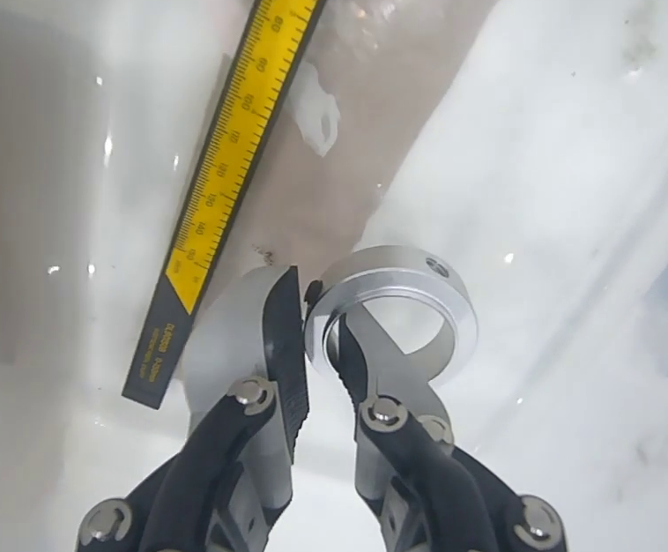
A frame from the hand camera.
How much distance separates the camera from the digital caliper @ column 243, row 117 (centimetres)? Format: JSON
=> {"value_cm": 11.6}
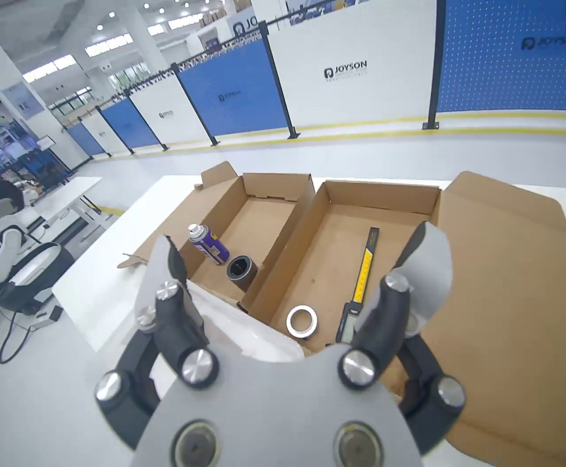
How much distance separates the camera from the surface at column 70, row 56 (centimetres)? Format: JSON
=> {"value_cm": 411.4}
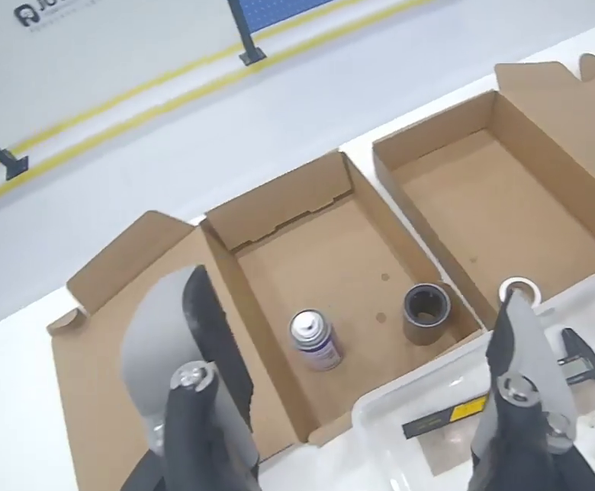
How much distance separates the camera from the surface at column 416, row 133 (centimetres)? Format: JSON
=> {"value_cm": 53.1}
